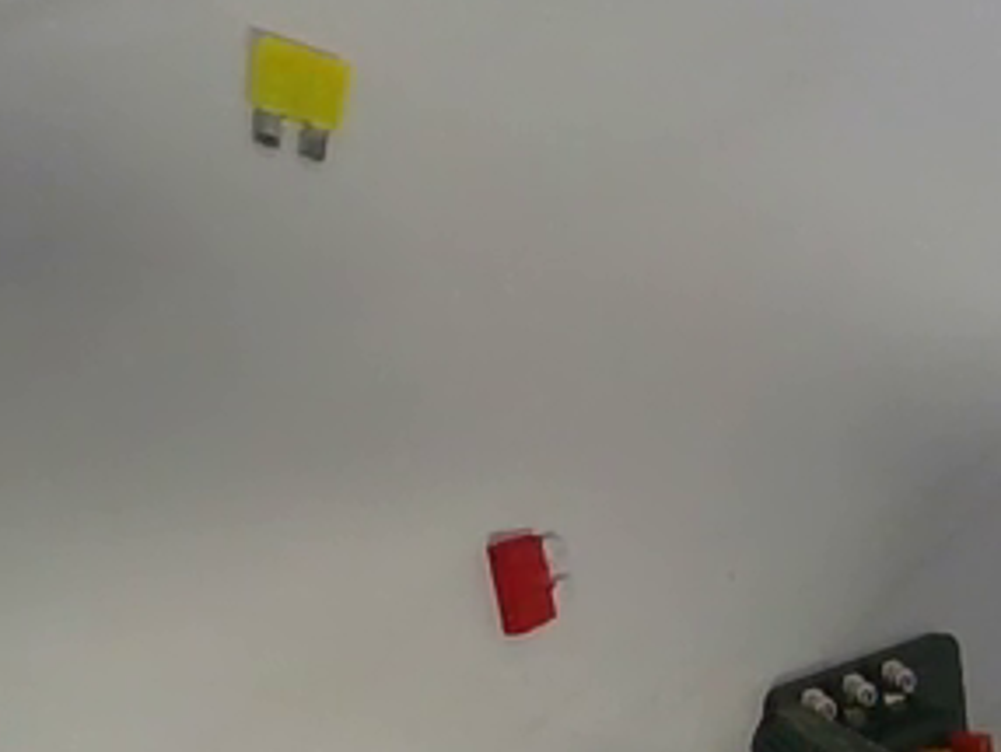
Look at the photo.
which one is more distant the red fuse at 974,750 or the yellow fuse at 299,85
=> The red fuse
I need the width of the yellow fuse at 299,85.
=> 1.8 cm
How far is it from the red fuse at 974,750 over to the yellow fuse at 299,85?
=> 21.7 cm
